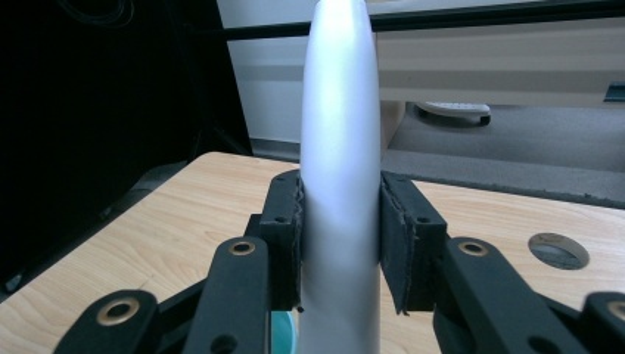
Seen from the camera, the small dark round grommet at (559,250) lies at a depth of 31.9 centimetres.
The depth of the spot at (133,227) is 45.2 centimetres.
Of the spot at (68,140) and the spot at (238,323), the one in front from the camera's view is the spot at (238,323).
The spot at (292,74) appears at a camera distance of 149.7 centimetres.
The range from the camera to the spot at (50,254) is 110.5 centimetres.
The distance from the camera to the spot at (195,106) is 143.3 centimetres.
The distance from the camera to the spot at (462,165) is 149.2 centimetres.
